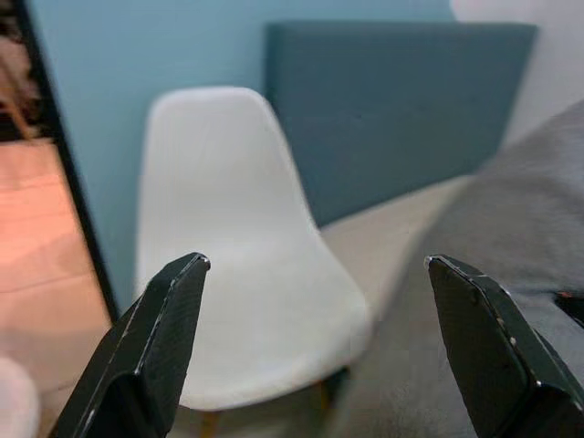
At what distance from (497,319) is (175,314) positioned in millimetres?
70

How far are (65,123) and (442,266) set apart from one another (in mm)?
727

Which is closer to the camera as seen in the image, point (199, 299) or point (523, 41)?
point (199, 299)

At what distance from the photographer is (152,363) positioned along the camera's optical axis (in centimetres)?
7.1

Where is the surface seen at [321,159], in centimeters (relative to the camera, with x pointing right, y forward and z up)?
(6.2, 84.0, 13.1)

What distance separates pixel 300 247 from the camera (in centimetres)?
80.9

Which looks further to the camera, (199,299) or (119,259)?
(119,259)

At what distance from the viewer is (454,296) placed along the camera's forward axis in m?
0.080

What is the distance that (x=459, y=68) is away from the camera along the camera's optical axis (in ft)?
2.965

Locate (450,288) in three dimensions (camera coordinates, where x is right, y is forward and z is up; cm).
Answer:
(4.1, 9.8, -1.9)

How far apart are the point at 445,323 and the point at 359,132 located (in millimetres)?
792

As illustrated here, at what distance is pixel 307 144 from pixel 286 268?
0.272 m

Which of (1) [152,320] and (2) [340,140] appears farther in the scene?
(2) [340,140]

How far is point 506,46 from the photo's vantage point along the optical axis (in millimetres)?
954

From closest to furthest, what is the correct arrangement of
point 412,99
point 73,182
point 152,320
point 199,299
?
point 152,320 < point 199,299 < point 73,182 < point 412,99

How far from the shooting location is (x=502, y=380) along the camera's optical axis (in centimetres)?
7.0

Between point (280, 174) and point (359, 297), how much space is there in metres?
0.298

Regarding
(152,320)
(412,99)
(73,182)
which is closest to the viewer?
(152,320)

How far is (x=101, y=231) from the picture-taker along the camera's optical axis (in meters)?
0.782

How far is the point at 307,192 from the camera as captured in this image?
862 mm

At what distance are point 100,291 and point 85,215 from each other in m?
0.205

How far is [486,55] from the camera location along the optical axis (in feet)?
3.044

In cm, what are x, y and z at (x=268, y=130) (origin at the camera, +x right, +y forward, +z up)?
(-5.3, 76.2, 17.9)
